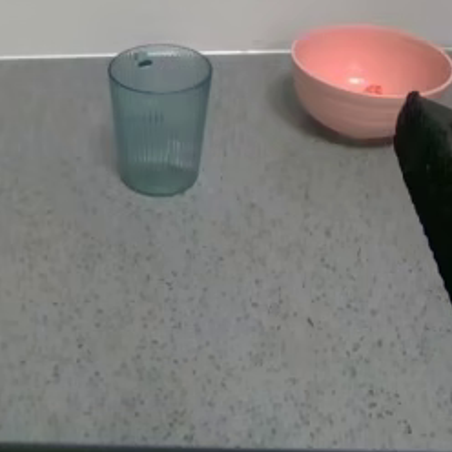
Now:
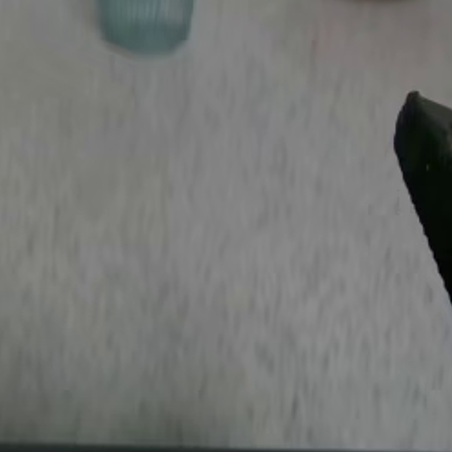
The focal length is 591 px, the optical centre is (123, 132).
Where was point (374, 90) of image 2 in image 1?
[360, 232]
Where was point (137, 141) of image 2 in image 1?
[150, 275]
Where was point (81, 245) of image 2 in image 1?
[100, 371]
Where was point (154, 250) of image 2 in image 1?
[164, 377]
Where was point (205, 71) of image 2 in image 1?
[210, 212]
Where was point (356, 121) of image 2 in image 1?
[344, 261]
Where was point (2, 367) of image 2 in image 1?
out of view
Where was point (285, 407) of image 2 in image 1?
out of view
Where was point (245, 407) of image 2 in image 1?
out of view
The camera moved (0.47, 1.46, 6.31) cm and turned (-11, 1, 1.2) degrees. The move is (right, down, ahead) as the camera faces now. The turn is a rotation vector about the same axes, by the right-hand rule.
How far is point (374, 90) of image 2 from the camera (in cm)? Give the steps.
Same point in image 1: (360, 232)
Lens distortion: small
Corrected for the turn = (360, 232) rotated by (11, -1, -1.2) degrees = (346, 113)
Parallax in x = 346 − 374 = -28 px
Pixels from centre = 346 − 123 = 223 px
Depth = (focal length × move right − pixels from centre × move ahead) ÷ parallax = (591 × 0.47 − 223 × 6.31) ÷ (-28) = (277.77 − 1407.13) ÷ (-28) = -1129.36 ÷ (-28) = 40.3 cm
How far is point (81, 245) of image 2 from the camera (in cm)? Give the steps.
Same point in image 1: (100, 371)
Lens distortion: small
Corrected for the turn = (100, 371) rotated by (11, -1, -1.2) degrees = (95, 248)
Parallax in x = 95 − 81 = 14 px
Pixels from centre = 95 − 123 = -28 px
Depth = (focal length × move right − pixels from centre × move ahead) ÷ parallax = (591 × 0.47 − (-28) × 6.31) ÷ 14 = (277.77 − (-176.68)) ÷ 14 = 454.45 ÷ 14 = 32.5 cm
